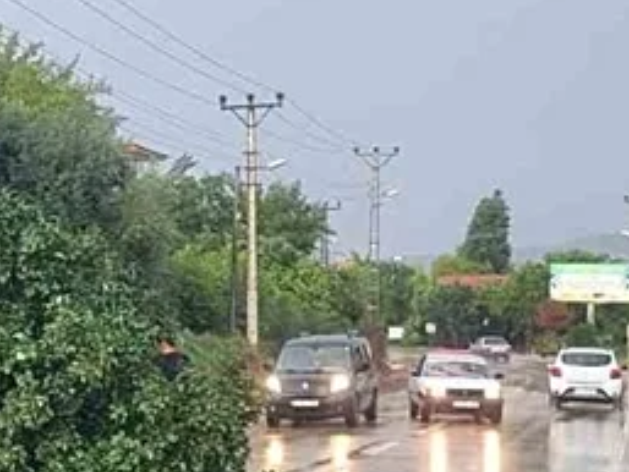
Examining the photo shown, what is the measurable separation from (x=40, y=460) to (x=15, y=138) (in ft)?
80.8

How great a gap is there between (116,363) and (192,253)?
55240 millimetres

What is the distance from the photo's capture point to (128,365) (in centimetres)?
1366

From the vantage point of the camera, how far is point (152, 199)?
45.9 metres

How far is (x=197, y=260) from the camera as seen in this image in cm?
6739

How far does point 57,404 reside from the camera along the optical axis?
13047mm

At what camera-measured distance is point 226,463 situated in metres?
13.7

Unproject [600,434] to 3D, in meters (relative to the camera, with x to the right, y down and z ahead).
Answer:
(5.08, 3.58, 36.08)

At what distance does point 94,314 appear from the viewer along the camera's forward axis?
1388 centimetres

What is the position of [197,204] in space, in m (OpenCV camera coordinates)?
(-4.75, -1.29, 78.46)

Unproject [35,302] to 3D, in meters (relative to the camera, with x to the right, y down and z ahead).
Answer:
(-2.03, 0.48, 13.99)

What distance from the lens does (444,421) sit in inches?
1507

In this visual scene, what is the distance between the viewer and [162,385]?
13802 millimetres

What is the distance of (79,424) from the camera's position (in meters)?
13.4
